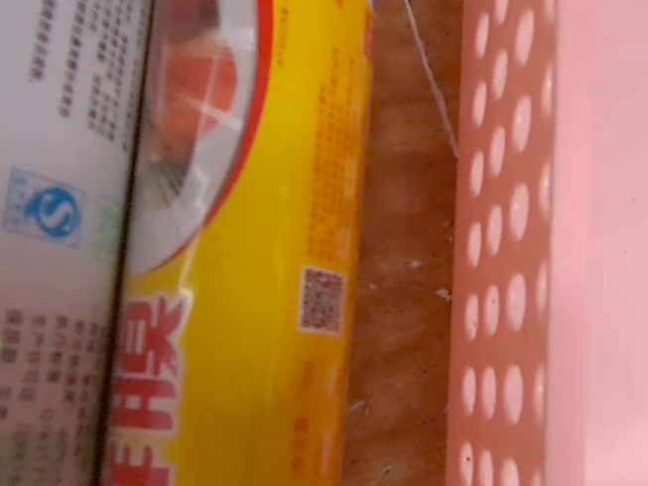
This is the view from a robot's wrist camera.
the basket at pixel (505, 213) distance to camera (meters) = 0.12
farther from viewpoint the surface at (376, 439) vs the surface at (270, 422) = surface at (376, 439)
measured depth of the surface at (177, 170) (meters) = 0.12
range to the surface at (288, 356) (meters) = 0.12
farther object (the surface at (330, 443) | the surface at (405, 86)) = surface at (405, 86)
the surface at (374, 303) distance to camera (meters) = 0.16
